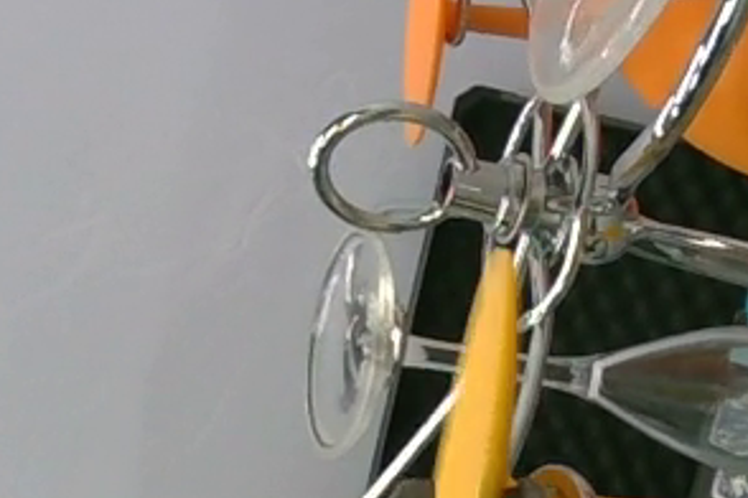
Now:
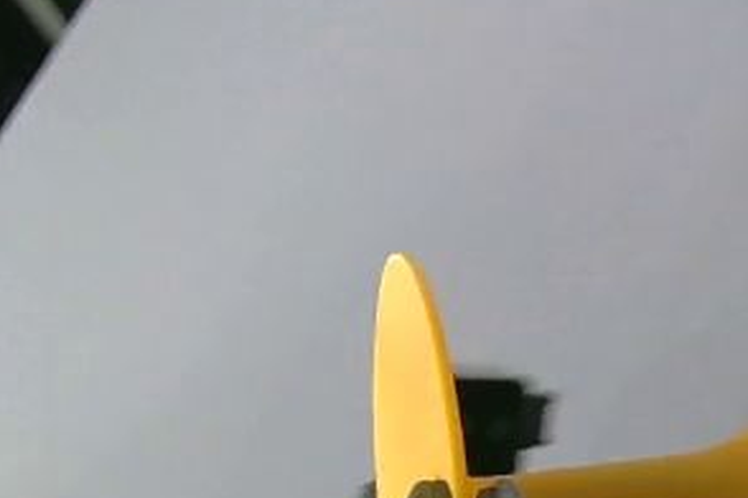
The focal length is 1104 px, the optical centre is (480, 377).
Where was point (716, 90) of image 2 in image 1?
out of view
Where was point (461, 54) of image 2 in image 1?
out of view
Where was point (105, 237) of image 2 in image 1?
out of view
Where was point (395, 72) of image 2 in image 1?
out of view
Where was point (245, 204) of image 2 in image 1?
out of view
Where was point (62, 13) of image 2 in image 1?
out of view
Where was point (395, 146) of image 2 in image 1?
out of view
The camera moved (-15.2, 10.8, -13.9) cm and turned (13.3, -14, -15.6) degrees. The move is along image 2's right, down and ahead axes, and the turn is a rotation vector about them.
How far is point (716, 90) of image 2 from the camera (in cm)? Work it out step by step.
In image 1: out of view, so can't triangulate
Depth by eye ≈ 89.6 cm
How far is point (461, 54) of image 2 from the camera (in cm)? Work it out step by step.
In image 1: out of view, so can't triangulate
Depth by eye ≈ 89.3 cm
